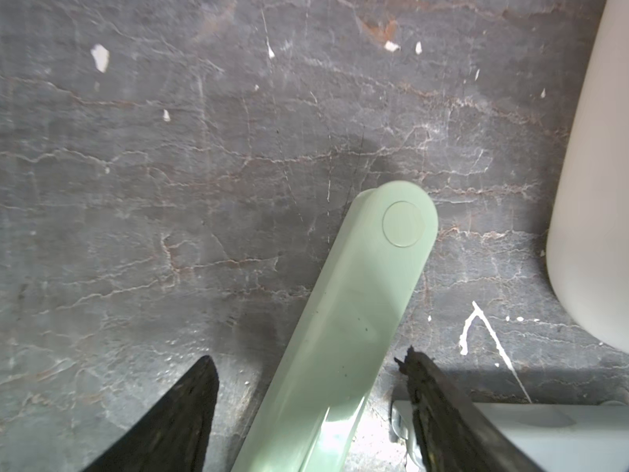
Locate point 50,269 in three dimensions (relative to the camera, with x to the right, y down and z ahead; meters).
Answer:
(-0.109, 0.013, 0.109)

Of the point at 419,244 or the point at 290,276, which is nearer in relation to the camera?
the point at 419,244

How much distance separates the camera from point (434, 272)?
0.430 ft

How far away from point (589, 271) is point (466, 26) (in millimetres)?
120

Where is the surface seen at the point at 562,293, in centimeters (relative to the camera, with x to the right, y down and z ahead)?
(11.3, 2.5, 12.2)

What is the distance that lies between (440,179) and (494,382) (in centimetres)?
10.0

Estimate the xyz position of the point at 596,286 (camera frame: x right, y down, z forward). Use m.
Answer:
(0.112, 0.019, 0.106)

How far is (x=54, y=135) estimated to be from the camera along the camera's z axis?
10.7cm

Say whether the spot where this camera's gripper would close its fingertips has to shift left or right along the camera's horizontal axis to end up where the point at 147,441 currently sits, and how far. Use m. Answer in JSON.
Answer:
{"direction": "left", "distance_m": 0.038}

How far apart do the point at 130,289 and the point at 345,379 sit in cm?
9.5

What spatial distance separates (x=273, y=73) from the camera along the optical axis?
0.118 metres

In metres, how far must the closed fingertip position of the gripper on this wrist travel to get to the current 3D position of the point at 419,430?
0.042

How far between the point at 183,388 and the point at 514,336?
0.153 metres

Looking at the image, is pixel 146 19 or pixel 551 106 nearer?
pixel 146 19

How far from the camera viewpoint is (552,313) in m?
0.140

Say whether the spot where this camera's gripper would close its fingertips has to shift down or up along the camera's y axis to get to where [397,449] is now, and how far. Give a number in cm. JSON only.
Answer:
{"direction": "down", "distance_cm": 4.9}

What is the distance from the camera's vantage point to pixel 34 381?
0.359 ft

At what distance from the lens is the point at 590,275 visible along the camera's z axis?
0.107 metres

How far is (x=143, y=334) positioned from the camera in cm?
11.4

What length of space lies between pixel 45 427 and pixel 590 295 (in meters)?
0.229

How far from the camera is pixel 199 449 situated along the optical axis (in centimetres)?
8.7

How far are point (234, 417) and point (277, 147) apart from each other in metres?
0.115

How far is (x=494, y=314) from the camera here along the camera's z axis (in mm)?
136

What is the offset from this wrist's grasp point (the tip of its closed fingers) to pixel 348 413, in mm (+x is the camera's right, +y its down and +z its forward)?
(13, 15, 3)
